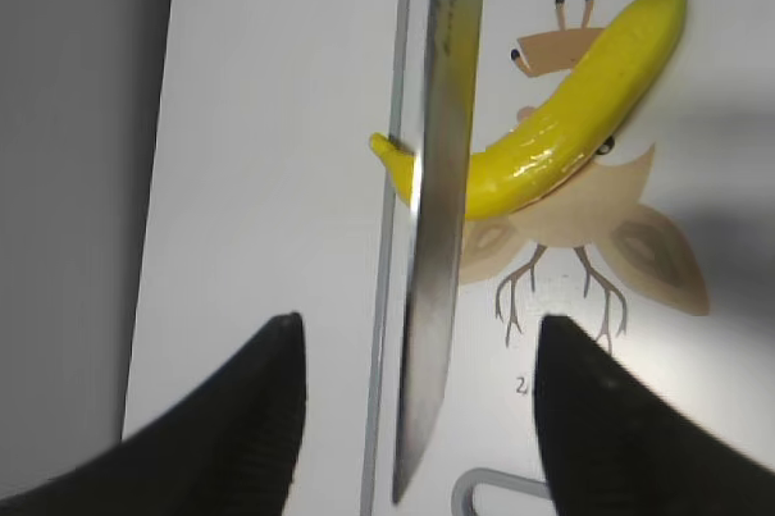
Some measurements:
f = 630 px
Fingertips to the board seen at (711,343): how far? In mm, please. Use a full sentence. Distance from the claw tips to the board seen at (711,343) is estimated at 225 mm.
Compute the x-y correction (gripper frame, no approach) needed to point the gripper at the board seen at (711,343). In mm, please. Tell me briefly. Move 139 mm to the right and 95 mm down.
